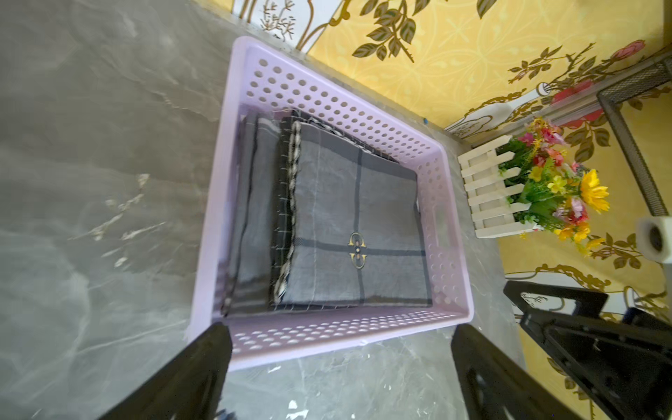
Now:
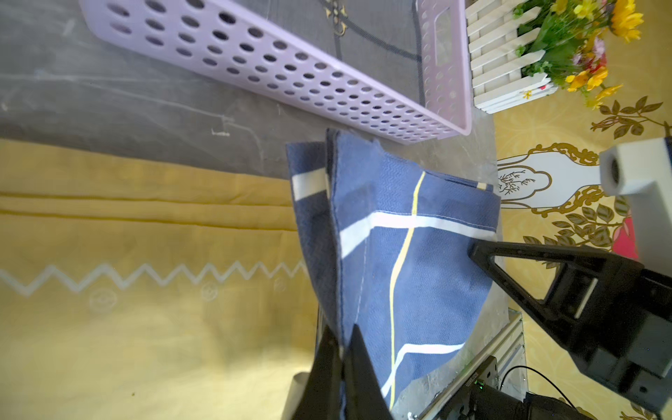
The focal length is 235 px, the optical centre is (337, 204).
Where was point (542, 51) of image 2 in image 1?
[528, 203]
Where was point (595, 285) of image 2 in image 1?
out of view
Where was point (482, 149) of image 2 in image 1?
[489, 277]
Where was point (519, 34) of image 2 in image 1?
[506, 185]
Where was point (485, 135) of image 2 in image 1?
[490, 261]
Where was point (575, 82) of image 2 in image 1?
[563, 233]
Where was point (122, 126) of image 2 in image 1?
hidden
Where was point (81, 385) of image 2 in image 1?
out of view
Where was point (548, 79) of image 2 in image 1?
[538, 226]
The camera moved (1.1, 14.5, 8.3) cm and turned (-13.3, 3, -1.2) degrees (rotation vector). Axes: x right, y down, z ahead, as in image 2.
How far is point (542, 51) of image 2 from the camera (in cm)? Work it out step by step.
Match in image 1: (528, 203)
Lens distortion: small, but non-square pixels can throw off triangulation
Depth ~ 41.2 cm
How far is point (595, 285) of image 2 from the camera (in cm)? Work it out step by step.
Match in image 1: out of view, so can't triangulate
Depth ~ 15.3 cm
